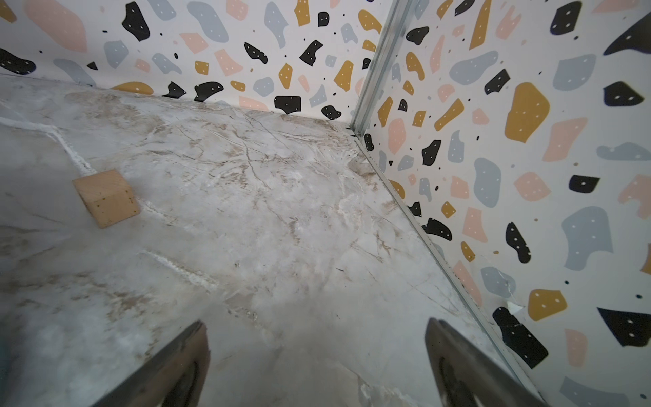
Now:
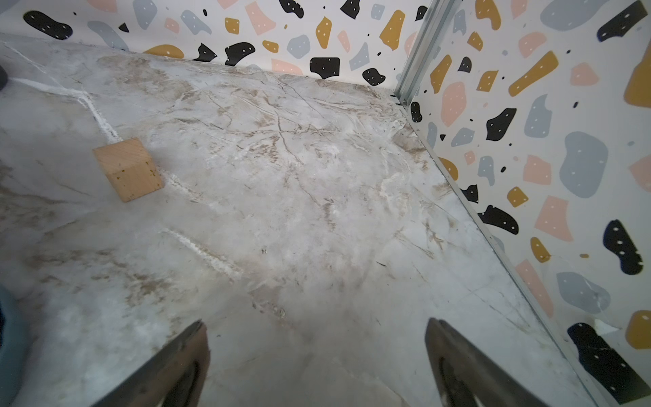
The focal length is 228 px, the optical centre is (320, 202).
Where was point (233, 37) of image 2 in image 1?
[202, 77]
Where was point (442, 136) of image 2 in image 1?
[391, 162]
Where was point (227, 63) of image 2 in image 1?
[196, 99]
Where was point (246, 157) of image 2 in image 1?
[218, 184]
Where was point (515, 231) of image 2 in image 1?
[449, 238]
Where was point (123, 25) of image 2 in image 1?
[92, 64]
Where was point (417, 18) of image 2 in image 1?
[363, 67]
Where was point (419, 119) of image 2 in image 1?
[372, 148]
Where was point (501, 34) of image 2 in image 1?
[425, 84]
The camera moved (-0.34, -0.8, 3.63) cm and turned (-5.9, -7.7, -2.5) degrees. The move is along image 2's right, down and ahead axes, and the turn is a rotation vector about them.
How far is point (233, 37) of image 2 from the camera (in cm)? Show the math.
Same point in image 1: (202, 77)
Lens distortion: small, but non-square pixels can throw off triangulation
Estimated depth ≈ 36.3 cm
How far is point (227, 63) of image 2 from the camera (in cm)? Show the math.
Same point in image 1: (196, 99)
Lens distortion: small, but non-square pixels can throw off triangulation
Estimated depth ≈ 38.5 cm
